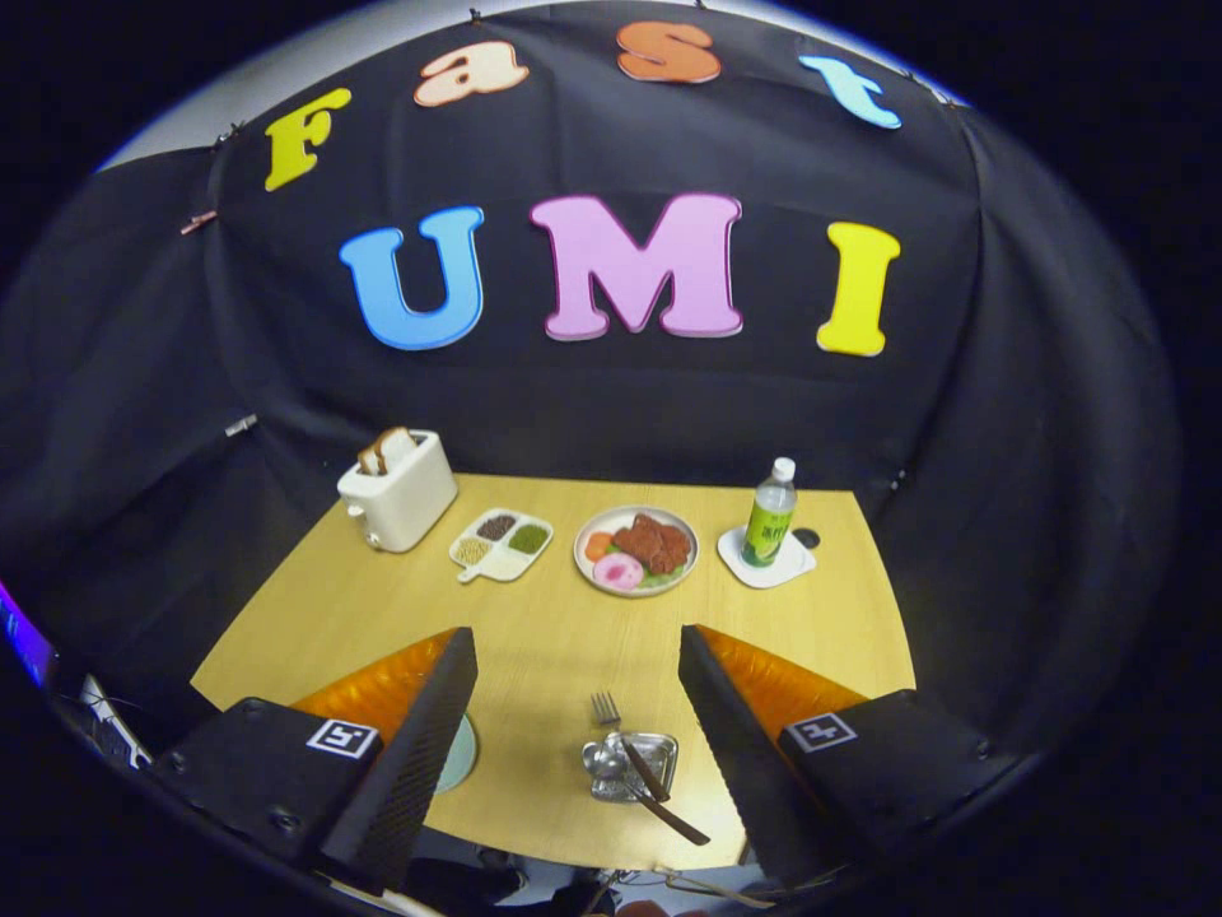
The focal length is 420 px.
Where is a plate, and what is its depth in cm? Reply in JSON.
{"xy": [612, 520], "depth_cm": 75.4}
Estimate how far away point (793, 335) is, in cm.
63.9
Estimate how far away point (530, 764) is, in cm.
37.4
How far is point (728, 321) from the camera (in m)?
0.651
